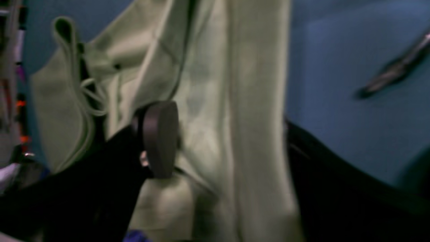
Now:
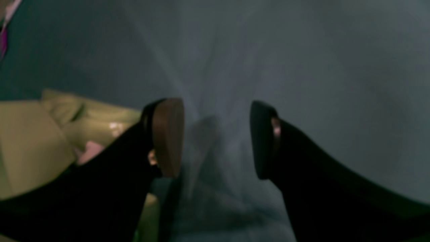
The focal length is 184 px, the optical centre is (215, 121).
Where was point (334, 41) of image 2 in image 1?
out of view
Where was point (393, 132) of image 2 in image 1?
out of view
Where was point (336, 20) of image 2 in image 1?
out of view
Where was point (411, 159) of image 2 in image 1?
out of view
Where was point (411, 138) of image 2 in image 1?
out of view
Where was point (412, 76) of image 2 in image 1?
out of view
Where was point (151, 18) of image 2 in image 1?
out of view
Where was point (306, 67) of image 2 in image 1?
out of view
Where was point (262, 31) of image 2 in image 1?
out of view
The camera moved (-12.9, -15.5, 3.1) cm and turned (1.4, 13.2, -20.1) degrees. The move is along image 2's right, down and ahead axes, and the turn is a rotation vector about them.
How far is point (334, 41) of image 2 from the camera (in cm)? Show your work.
Match in image 1: out of view, so can't triangulate
Estimated depth ≈ 13.1 cm
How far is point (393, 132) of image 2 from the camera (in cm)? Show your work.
Match in image 1: out of view, so can't triangulate
Estimated depth ≈ 11.1 cm
